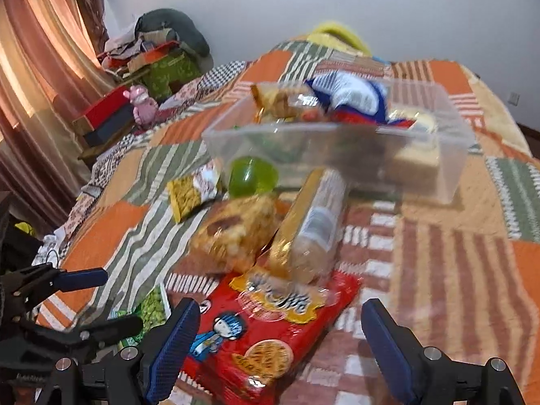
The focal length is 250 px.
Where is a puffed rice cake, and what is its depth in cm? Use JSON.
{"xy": [233, 230], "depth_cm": 17.2}
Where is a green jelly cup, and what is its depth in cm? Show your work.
Position in the image: (252, 175)
Opposite edges: (229, 178), (278, 172)
Size in pixels = √((278 - 229)² + (178 - 172)²) = 49 px
Real size ≈ 4.7 cm
Depth = focal length · real size / size in pixels = 250 · 4.7 / 49 = 24.0 cm
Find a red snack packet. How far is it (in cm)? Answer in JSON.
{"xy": [270, 335], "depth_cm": 13.2}
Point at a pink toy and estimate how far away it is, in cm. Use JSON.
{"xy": [142, 102], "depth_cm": 86.4}
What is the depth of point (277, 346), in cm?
12.6
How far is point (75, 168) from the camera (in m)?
1.217
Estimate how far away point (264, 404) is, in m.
0.108
